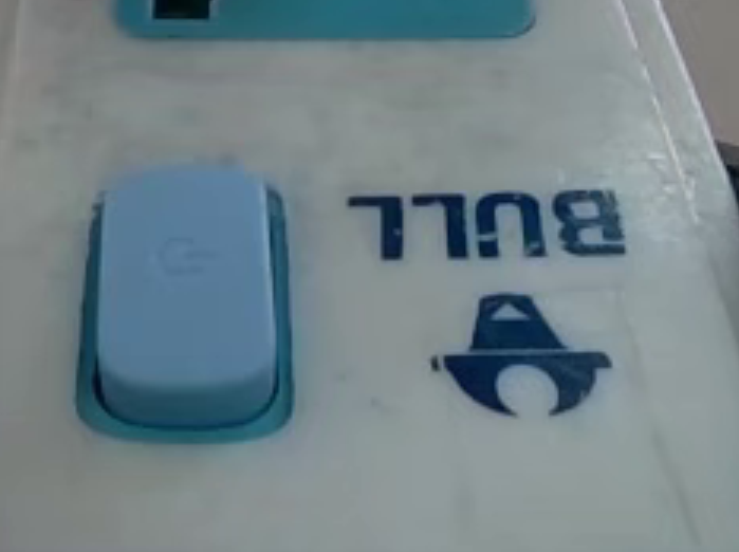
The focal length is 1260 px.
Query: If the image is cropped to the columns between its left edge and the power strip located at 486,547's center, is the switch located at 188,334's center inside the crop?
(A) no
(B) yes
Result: (B) yes
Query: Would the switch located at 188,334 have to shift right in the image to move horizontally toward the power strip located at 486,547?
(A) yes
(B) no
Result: (A) yes
